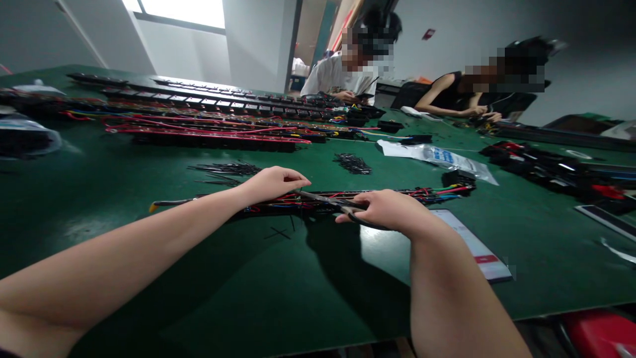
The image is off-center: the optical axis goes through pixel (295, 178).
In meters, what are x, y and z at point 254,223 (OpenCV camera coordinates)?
(-0.072, 0.105, 0.282)

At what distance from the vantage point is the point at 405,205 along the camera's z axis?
211mm

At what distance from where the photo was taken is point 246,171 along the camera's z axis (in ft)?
1.260

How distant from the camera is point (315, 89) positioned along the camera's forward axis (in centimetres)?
108.4

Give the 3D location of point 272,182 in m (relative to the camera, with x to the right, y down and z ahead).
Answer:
(-0.036, 0.009, 0.250)

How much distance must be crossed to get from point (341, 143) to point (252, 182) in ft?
1.488

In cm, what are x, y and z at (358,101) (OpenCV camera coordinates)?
(38.2, -62.2, 96.5)

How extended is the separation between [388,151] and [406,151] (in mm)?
75

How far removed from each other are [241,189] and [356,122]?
2.392ft

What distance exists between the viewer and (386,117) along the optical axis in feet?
3.059

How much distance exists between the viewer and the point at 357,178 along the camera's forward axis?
16.63 inches

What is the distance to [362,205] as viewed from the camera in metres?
0.272

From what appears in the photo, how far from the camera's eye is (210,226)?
8.21 inches

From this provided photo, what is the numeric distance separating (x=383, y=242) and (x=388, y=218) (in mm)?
117

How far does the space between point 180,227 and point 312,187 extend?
0.828 feet

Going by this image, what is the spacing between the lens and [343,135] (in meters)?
0.617

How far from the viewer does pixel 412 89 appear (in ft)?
4.693

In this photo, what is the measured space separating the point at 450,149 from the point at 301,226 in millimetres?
828
